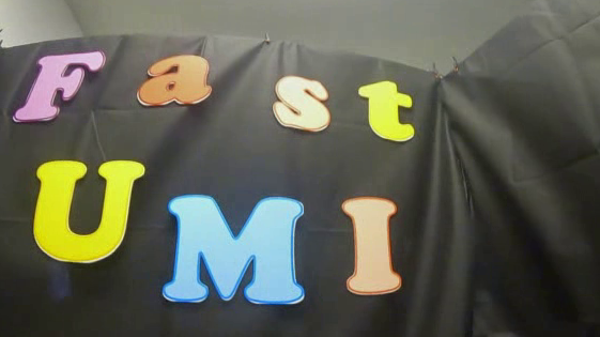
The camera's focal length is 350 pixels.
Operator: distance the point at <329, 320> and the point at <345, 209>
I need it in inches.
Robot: About 13.8 inches.
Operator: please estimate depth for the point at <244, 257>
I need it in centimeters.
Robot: About 83.4 centimeters.
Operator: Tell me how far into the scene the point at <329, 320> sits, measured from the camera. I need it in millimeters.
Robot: About 798 millimeters.
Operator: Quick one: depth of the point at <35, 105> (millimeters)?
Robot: About 882 millimeters.
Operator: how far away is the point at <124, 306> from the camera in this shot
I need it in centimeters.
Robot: About 72.2 centimeters.
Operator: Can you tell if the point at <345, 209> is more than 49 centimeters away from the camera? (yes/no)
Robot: Yes.
